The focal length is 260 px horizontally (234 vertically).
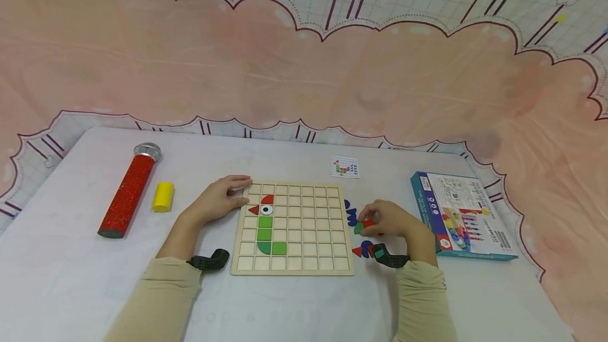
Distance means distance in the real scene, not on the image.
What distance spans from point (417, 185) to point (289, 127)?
1.150 feet

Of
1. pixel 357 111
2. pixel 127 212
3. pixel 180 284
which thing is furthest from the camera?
pixel 357 111

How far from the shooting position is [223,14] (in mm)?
422

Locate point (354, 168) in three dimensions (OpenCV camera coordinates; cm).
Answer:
(13.0, -0.8, 66.5)

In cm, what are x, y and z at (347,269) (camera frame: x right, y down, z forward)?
(8.1, 20.3, 48.7)

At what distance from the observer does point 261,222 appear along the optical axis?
0.529 metres

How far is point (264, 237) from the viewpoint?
0.507 meters

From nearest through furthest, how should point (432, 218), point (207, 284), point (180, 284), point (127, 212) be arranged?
point (180, 284), point (207, 284), point (127, 212), point (432, 218)

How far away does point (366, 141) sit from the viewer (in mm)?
713

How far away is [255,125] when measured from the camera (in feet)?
2.122

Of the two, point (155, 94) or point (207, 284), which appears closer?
point (207, 284)

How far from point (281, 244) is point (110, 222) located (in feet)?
0.984

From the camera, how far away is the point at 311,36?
44.9cm

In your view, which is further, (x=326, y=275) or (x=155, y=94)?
(x=155, y=94)

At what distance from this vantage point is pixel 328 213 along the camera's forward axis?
0.565 m

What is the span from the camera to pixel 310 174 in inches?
24.90

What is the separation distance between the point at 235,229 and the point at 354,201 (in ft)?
0.877

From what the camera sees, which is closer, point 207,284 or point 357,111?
point 207,284

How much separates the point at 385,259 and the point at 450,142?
18.32 inches

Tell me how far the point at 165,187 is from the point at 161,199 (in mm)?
30

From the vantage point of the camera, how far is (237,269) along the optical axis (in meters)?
0.464

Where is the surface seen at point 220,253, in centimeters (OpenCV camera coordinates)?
(-14.4, 15.8, 45.8)

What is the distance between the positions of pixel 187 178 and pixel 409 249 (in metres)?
0.475
